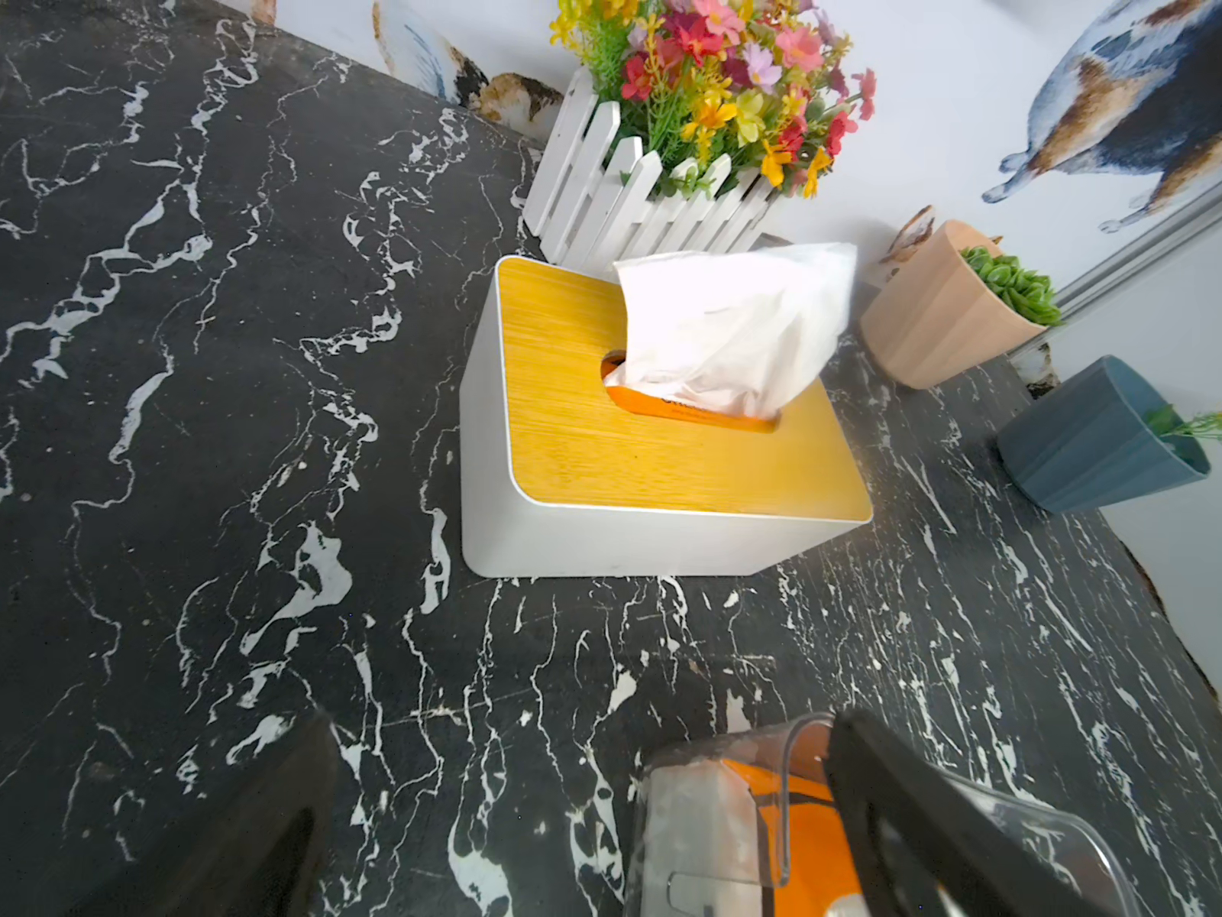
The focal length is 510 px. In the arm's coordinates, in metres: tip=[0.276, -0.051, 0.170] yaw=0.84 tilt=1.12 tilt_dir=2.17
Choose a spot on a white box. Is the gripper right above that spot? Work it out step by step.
White box: at (588, 543)
Going straight down, the gripper lands at: (425, 783)
Error right in the image ~ 0.050 m
Error up in the image ~ 0.090 m
Image right, in the arm's axes = (cos(yaw), sin(yaw)) = (cos(0.84), sin(0.84)) = (0.667, 0.745)
Image up, in the arm's axes = (-sin(yaw), cos(yaw)) = (-0.745, 0.667)
Move = error right * image right + error up * image up = 0.050 * (0.667, 0.745) + 0.090 * (-0.745, 0.667) = (-0.034, 0.097) m
Target = tip + move = (0.276, -0.051) + (-0.034, 0.097) = (0.242, 0.046) m
Length of the move = sqrt((-0.034)**2 + 0.097**2) = 0.103 m
Lined up (within 0.02 m)? 0.103 >= 0.02, so no
